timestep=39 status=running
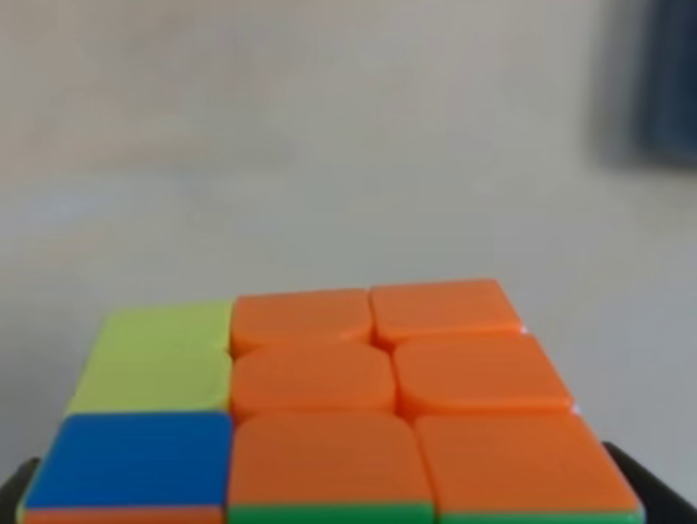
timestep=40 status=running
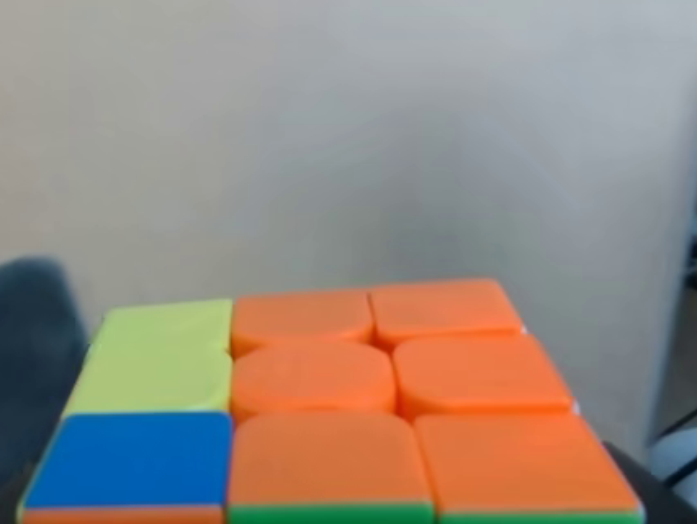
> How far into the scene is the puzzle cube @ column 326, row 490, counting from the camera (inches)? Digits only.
3.4
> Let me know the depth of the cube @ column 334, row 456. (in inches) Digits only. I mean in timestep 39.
3.6
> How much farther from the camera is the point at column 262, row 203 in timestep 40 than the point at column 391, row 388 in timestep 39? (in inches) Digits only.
10.1
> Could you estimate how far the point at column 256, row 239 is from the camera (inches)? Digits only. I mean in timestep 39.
11.3
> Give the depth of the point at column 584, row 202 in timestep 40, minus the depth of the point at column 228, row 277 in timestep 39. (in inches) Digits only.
3.8
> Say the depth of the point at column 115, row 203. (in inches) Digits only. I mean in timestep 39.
11.2
